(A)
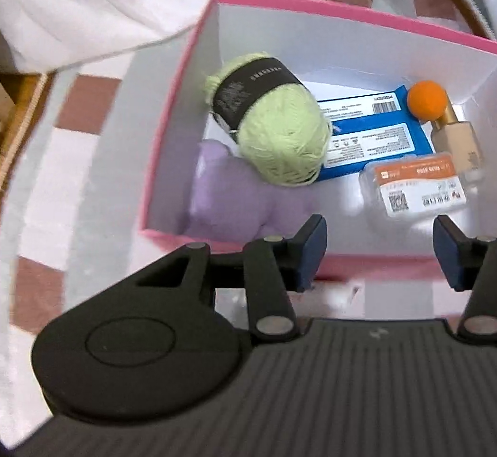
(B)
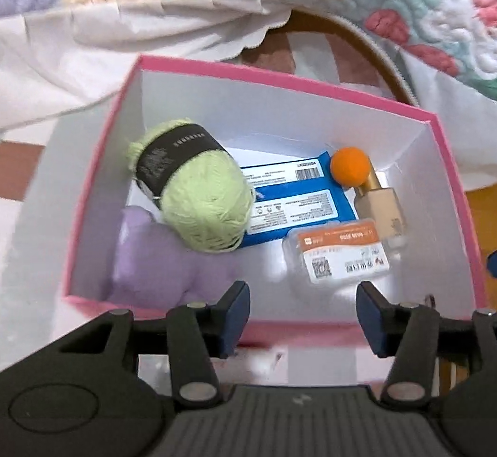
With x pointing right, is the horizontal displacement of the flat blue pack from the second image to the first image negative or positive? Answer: Positive
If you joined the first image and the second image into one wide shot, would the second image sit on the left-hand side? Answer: No
